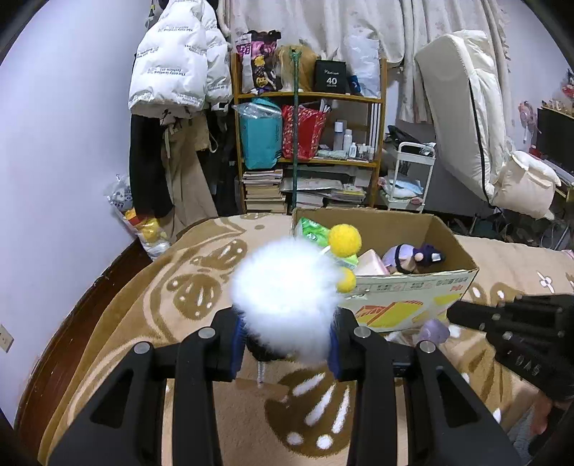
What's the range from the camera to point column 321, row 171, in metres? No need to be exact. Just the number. 1.08
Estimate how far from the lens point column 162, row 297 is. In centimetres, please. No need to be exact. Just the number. 33
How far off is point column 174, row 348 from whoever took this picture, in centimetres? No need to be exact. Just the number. 7
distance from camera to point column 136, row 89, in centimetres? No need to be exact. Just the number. 46
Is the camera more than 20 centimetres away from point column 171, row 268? yes
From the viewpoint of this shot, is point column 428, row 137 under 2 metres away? yes
